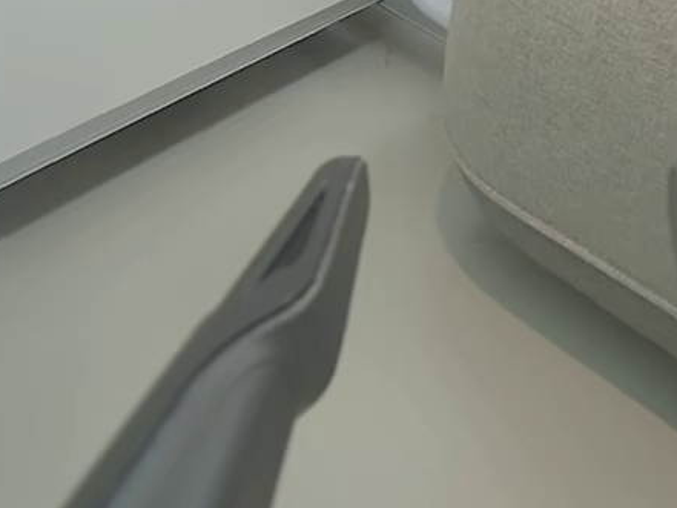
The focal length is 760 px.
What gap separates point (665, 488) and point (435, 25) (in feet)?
1.48

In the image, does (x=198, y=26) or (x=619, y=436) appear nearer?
(x=619, y=436)

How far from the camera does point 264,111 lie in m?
0.72

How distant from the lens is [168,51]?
0.61m

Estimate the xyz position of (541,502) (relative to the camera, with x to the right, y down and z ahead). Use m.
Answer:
(0.127, 0.154, 0.471)

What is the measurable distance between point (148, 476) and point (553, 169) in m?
0.38

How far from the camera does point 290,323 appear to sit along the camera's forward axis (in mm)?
81

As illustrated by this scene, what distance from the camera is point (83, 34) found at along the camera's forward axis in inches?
21.78

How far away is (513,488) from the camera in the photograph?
47.7 centimetres

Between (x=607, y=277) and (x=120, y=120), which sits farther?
(x=120, y=120)

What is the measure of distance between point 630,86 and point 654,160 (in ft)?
0.13

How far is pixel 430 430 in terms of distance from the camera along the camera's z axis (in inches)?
19.97

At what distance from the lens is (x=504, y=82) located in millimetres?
409

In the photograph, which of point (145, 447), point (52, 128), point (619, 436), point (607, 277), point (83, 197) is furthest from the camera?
point (83, 197)

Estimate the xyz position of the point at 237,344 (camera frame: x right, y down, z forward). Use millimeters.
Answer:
(-9, 8, 78)

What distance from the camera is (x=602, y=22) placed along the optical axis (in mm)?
337

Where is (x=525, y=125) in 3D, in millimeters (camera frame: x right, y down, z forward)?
(108, -74, 413)

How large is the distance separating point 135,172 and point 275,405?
0.62m

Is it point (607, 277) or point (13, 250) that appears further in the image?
point (13, 250)

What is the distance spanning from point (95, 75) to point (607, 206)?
0.39m

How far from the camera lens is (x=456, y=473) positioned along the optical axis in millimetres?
488

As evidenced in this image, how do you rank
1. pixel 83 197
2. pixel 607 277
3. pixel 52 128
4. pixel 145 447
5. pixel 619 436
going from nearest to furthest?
pixel 145 447 < pixel 607 277 < pixel 619 436 < pixel 52 128 < pixel 83 197

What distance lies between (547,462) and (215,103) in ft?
1.46
